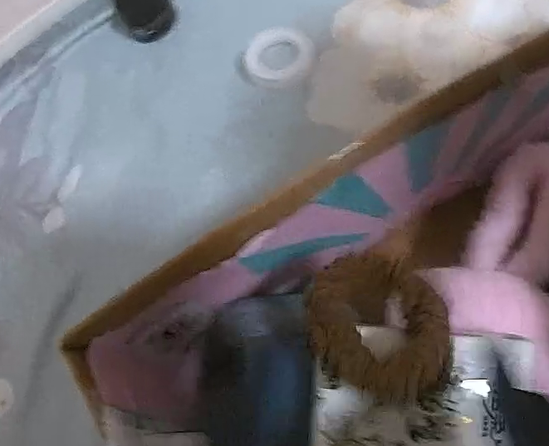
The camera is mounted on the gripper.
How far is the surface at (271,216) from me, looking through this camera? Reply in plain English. Close to 16.7 cm.
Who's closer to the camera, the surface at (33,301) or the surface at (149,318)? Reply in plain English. The surface at (149,318) is closer to the camera.
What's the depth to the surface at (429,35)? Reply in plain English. Its depth is about 29.5 cm.
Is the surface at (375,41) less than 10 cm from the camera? Nope
